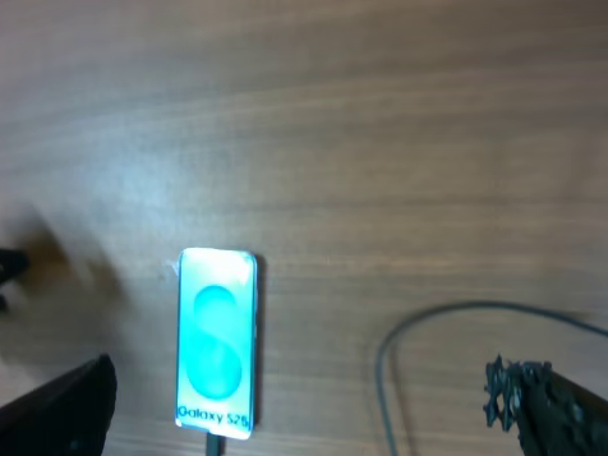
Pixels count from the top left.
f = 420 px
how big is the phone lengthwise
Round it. 15 centimetres
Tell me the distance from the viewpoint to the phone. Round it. 34 centimetres
